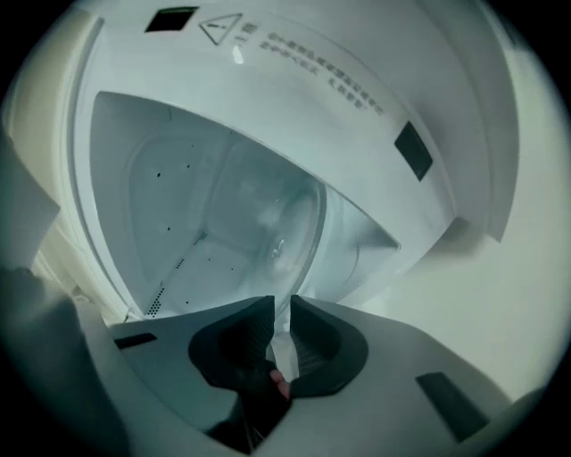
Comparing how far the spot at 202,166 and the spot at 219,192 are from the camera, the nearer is the spot at 202,166.
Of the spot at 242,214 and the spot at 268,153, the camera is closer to the spot at 268,153.
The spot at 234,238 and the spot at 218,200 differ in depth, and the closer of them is the spot at 218,200.
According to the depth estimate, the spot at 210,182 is 26.1 cm from the camera.
